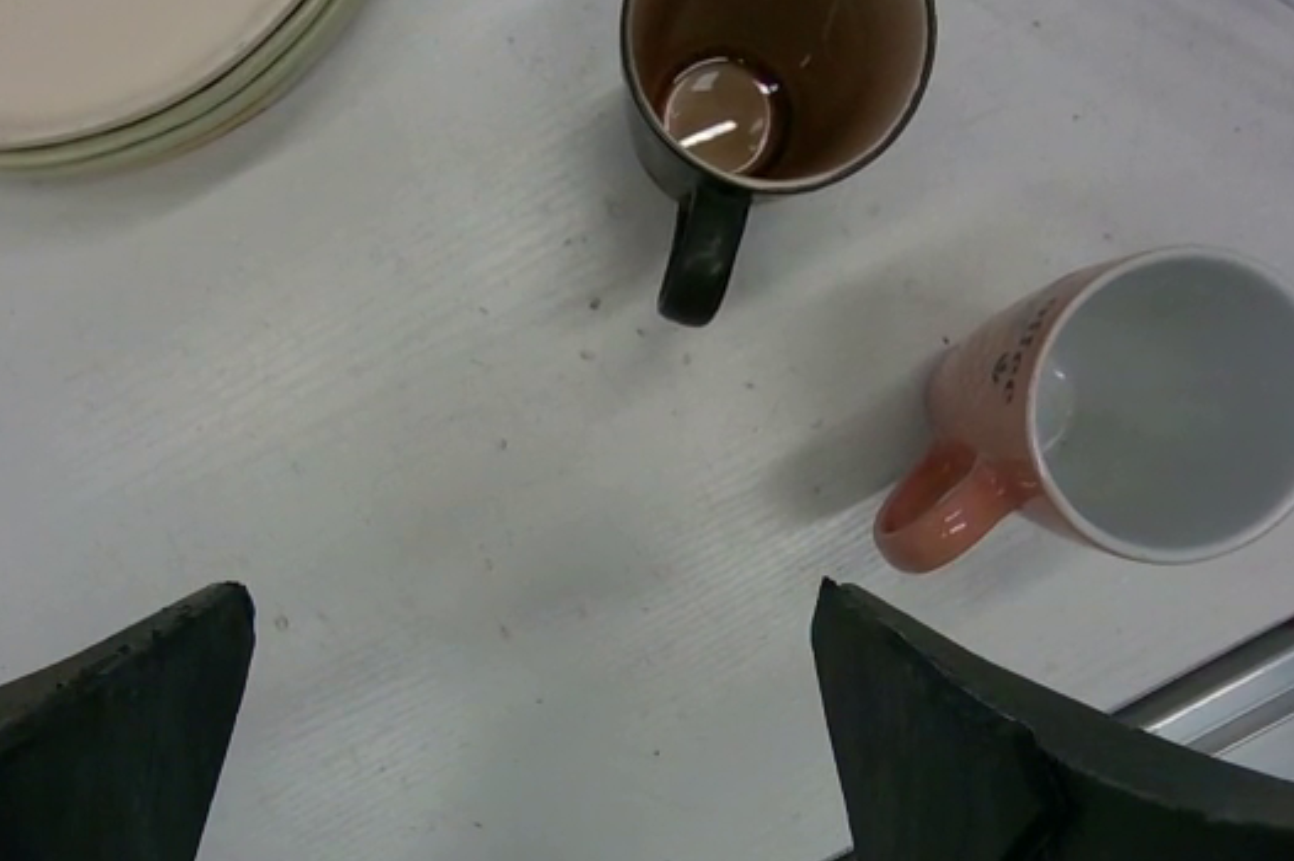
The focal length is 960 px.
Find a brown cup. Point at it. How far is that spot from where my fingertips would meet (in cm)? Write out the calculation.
Where the fingertips would meet: pixel (523, 653), depth ~ 14.8 cm
Brown cup: pixel (776, 13), depth ~ 24.7 cm
Ahead = object depth - fingertip depth = 24.7 - 14.8 = 9.9 cm
Right of the fingertips ~ 6.0 cm
Down from the fingertips ~ -14.9 cm
Distance = sqrt(ahead**2 + right**2 + down**2) = sqrt(9.9**2 + 6.0**2 + (-14.9)**2) = 18.9 cm
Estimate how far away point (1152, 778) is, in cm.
7.6
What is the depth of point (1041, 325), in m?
0.208
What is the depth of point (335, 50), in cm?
27.8
